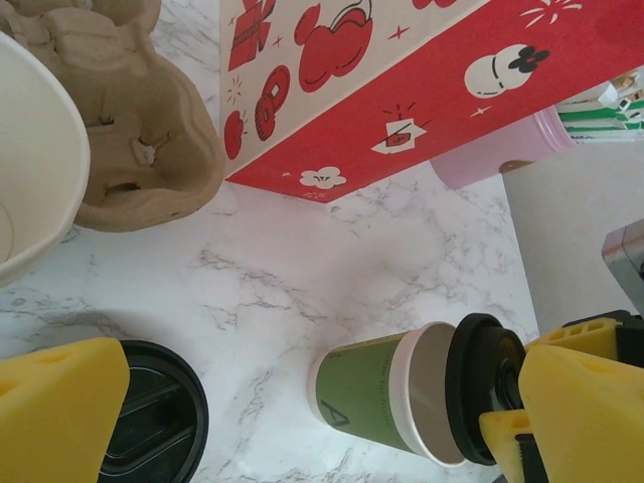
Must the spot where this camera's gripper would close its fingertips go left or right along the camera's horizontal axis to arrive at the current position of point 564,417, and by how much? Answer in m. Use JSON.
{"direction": "right", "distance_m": 0.048}

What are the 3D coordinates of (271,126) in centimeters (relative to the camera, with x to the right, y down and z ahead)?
(-3.3, -7.7, 26.6)

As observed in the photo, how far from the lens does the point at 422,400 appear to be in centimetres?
22.5

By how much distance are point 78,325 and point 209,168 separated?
4.65 inches

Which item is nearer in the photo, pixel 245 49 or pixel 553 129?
pixel 245 49

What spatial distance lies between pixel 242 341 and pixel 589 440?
0.797 feet

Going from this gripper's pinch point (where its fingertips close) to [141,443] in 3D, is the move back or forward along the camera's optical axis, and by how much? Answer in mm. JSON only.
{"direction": "forward", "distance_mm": 91}

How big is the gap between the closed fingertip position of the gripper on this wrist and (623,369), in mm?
62

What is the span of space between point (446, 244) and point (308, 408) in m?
0.288

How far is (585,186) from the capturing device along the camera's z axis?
2.118 ft

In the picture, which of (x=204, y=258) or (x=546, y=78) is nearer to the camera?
(x=546, y=78)

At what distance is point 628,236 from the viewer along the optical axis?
0.178 meters

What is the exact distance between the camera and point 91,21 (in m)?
0.217

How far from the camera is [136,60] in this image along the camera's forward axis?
23.6 cm

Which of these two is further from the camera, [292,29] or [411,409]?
[292,29]

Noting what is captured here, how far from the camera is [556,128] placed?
16.74 inches

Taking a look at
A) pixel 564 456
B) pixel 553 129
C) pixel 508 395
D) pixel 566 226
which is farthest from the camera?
pixel 566 226

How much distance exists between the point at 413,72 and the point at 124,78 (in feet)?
0.547

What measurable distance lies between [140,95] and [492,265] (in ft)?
1.661

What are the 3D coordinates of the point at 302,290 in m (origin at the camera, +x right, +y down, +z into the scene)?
(-0.015, 0.043, 0.335)

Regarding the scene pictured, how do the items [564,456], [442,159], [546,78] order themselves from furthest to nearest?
[442,159] → [546,78] → [564,456]

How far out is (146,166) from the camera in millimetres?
259

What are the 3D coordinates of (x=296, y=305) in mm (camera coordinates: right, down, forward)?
(-20, 54, 327)

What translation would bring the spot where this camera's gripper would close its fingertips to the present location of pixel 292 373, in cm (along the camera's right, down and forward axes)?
(-2.3, 7.5, 21.2)

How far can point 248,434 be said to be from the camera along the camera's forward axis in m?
0.272

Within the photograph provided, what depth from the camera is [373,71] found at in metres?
0.199

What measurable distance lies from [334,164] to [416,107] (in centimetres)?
7.6
